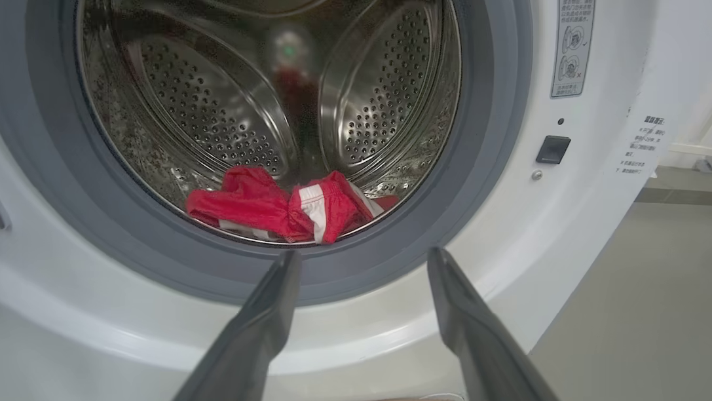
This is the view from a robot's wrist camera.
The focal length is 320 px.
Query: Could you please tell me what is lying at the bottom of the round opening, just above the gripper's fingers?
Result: It is a piece of red and white fabric, which looks like clothing.
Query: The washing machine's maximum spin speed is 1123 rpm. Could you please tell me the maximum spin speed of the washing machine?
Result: 1123 rpm
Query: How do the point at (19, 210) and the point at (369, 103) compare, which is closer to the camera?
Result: The point at (19, 210).
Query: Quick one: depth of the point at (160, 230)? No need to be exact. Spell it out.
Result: Twenty-eight centimetres.
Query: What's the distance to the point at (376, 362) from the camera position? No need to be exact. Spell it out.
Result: Thirty-four centimetres.
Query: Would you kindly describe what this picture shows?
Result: A gripper with two dark fingers is in front of an open white front-loading washing machine with a red and white cloth item inside its metal drum.
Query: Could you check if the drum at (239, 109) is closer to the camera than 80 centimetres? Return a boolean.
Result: True
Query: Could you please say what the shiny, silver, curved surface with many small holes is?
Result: A washing machine drum
